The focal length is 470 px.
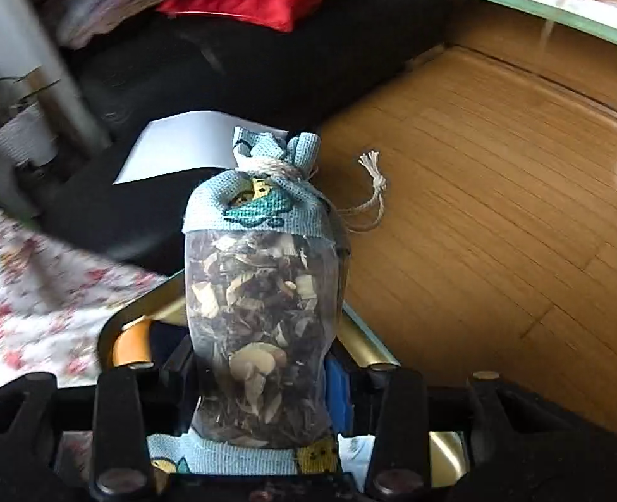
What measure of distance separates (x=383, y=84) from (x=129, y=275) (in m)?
0.929

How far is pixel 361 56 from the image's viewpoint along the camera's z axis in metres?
1.064

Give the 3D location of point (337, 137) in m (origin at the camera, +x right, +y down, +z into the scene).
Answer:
(0.072, -0.272, 1.116)

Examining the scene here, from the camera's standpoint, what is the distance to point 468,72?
1176 millimetres

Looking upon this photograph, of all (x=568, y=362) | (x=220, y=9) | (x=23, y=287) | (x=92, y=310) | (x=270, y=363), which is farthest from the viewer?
(x=220, y=9)

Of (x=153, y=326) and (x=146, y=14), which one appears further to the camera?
(x=146, y=14)

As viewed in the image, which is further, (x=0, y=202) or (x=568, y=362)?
(x=0, y=202)

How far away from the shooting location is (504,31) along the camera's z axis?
4.111 feet

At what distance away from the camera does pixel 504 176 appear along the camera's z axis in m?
0.911

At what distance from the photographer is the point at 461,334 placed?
72.0 centimetres

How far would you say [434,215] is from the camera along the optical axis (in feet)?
2.926

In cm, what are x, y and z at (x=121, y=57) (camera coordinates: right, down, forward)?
(-41.6, -43.7, 94.2)

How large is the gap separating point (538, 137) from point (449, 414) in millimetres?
1036

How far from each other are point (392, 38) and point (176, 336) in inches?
39.59

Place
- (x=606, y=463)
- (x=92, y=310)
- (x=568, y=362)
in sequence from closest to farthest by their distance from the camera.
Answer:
(x=606, y=463)
(x=92, y=310)
(x=568, y=362)

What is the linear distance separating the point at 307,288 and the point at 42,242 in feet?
1.931

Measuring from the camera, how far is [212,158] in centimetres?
69.9

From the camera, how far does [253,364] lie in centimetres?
11.2

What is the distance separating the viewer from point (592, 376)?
60.5 centimetres

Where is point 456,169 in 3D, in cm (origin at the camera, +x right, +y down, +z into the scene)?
(31.4, -16.9, 95.5)

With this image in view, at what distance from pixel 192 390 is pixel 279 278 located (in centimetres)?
3.4

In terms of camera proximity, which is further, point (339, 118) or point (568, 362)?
point (339, 118)

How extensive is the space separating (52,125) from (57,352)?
844 mm
